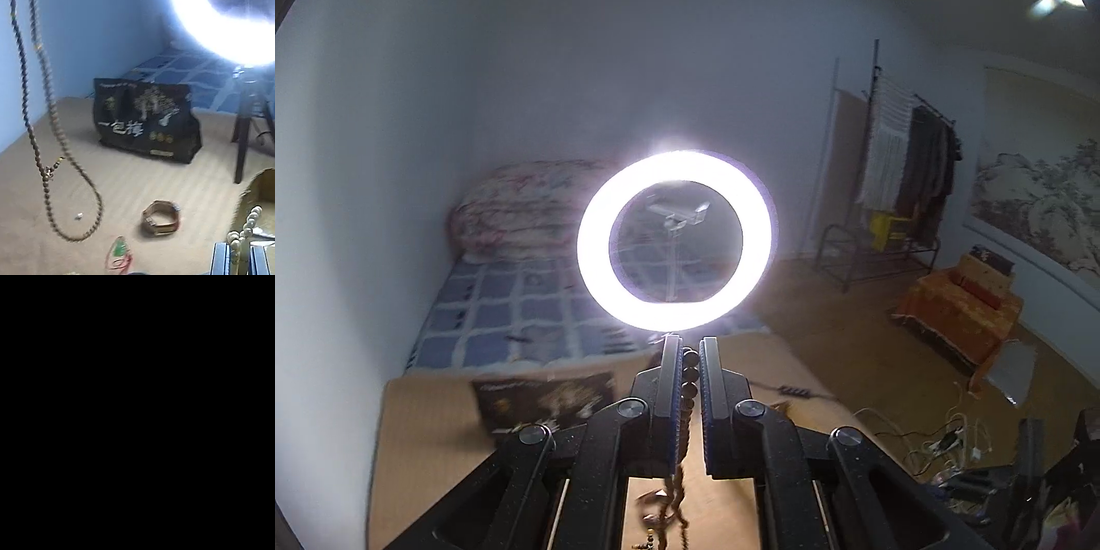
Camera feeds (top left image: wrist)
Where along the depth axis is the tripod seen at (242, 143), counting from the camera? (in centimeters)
48.5 cm.
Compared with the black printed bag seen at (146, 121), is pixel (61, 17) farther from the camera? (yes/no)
Yes.
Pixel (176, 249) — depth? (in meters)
0.391 m.
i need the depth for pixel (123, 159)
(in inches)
24.0 in.
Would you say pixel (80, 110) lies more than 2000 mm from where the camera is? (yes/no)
No.
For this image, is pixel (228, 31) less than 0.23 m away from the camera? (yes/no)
No.
